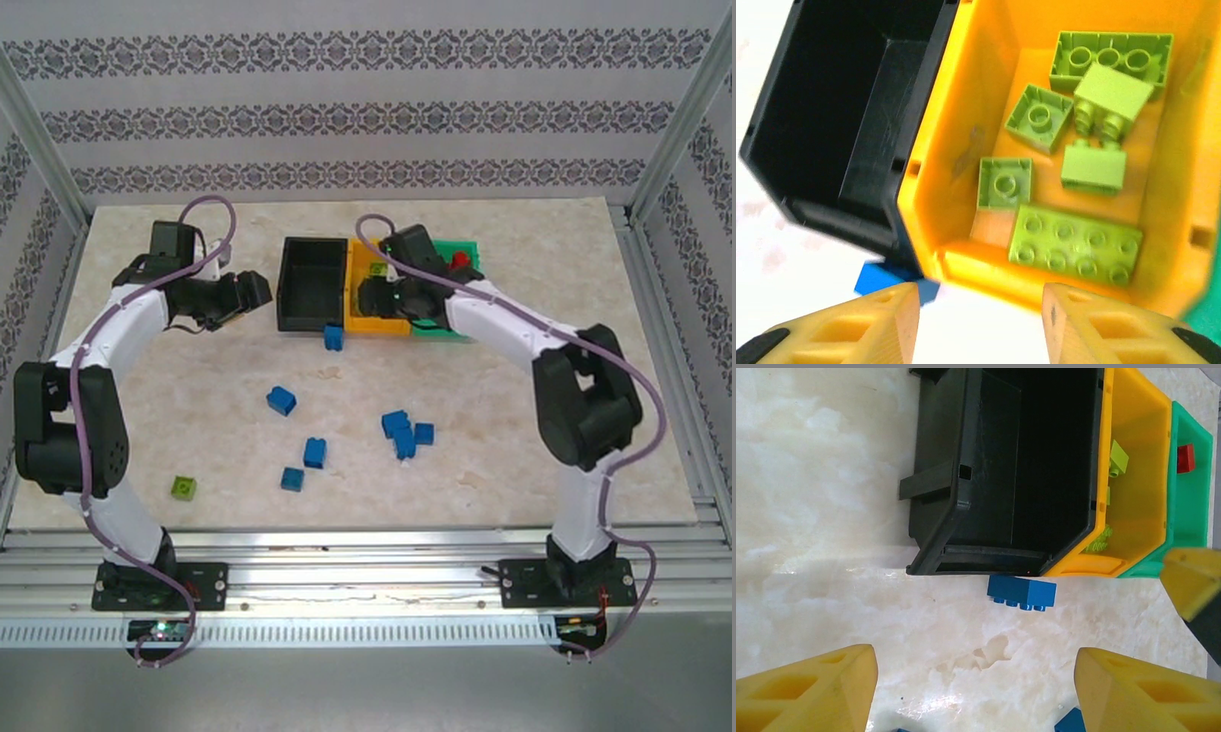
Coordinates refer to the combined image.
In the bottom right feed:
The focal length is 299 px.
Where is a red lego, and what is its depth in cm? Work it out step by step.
Position in the image: (1185, 458)
Endpoints: (1186, 445), (1186, 472)
Span in the image = 472 - 445 = 27 px
Physical span: about 3.2 cm
Depth = focal length * physical span / span in the image = 299 * 3.2 / 27 = 35.4 cm
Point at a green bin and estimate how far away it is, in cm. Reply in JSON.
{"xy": [1191, 513], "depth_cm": 36.7}
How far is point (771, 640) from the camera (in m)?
0.169
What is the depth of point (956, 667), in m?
0.244
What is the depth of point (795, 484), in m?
0.173
